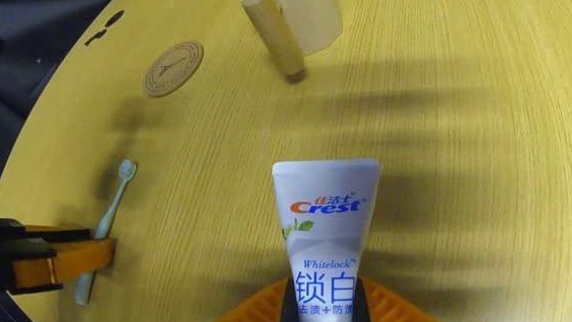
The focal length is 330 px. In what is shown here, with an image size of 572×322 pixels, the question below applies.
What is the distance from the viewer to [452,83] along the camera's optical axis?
217mm

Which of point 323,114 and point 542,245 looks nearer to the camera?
point 542,245

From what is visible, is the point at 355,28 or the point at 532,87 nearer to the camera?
the point at 532,87

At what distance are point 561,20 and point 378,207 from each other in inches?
10.42

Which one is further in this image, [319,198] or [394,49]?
[394,49]

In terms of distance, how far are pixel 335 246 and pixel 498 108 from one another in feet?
0.557

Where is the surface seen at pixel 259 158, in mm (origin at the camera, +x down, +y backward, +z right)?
(-2, -256, -21)

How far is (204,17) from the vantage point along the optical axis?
408 millimetres

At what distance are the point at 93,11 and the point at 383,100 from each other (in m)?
0.858

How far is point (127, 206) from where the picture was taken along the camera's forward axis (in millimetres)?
294

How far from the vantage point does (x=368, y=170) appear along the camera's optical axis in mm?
118

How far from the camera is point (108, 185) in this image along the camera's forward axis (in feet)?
1.056

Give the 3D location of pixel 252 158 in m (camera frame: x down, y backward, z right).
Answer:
(-0.002, -0.259, -0.027)

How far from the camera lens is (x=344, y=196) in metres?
0.121

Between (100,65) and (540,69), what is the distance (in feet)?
2.019

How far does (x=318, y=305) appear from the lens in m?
0.121

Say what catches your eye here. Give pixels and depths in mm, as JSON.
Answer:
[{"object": "toothpaste", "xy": [325, 253], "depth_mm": 123}]

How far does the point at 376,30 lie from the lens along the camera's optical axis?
0.890ft
